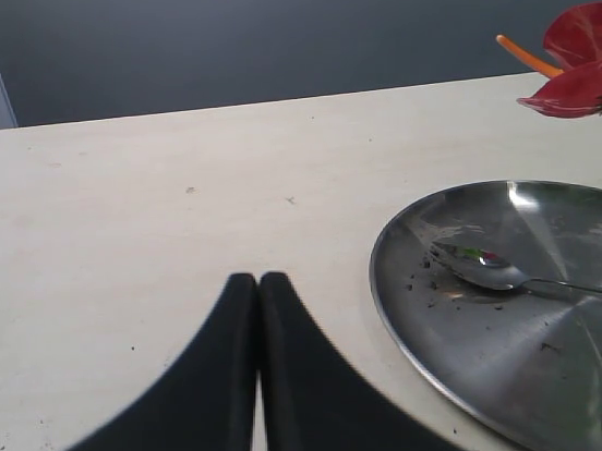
Q1. How far above or below the gripper's pointing line is the round steel plate at (470, 360) in the wrist camera image (mm)? Roughly is fine.
A1. down 149 millimetres

Q2. What advance is still needed to bring the fingertips level with the spoon at (489, 269) (mm)? Roughly is fine.
A2. 237 millimetres

Q3. How far to the left or right of where the gripper is pointing is the round steel plate at (470, 360) (mm)? Roughly is fine.
A3. right 130 millimetres

Q4. Estimate how much forward motion is left before the fingertips come level with the round steel plate at (470, 360). Measure in mm. Roughly is fine.
A4. 165 millimetres

